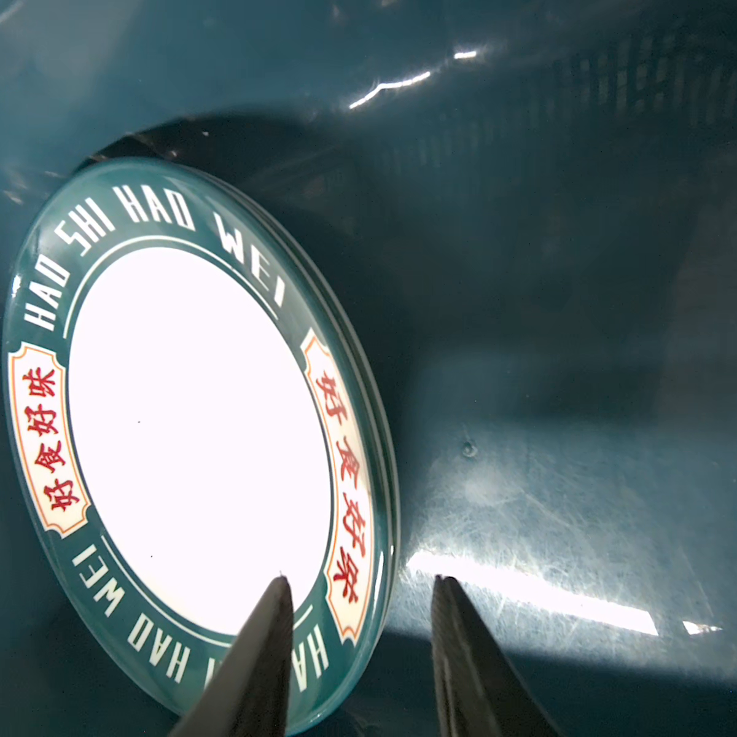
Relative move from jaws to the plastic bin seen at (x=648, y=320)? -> Right 2.9 inches, up 2.0 inches, forward 1.4 inches.
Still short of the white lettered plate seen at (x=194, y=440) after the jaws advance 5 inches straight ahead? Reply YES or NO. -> NO.
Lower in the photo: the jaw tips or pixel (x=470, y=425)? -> The jaw tips.
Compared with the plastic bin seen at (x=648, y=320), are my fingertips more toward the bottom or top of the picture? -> Bottom.
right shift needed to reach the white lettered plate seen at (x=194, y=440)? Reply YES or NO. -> NO.
